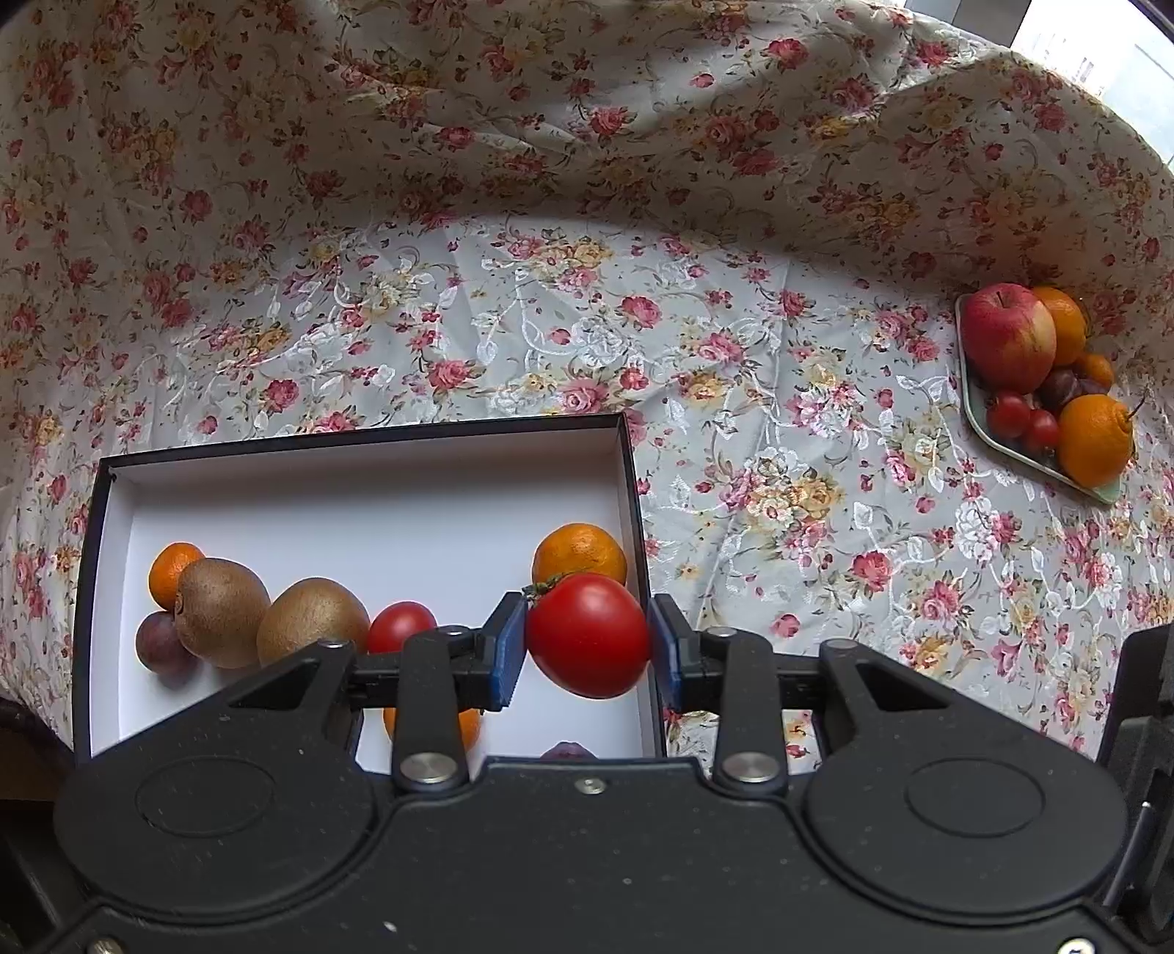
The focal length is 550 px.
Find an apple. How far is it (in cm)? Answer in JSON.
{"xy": [1009, 329], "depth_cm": 26.5}
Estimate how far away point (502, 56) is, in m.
0.278
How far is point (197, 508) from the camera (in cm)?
26.2
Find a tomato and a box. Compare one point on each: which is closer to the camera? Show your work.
Tomato: at (585, 630), depth ≈ 12.3 cm
Box: at (434, 514), depth ≈ 26.7 cm
Comparison: 12.3 < 26.7
Closer to the camera: tomato
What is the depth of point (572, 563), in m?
0.228
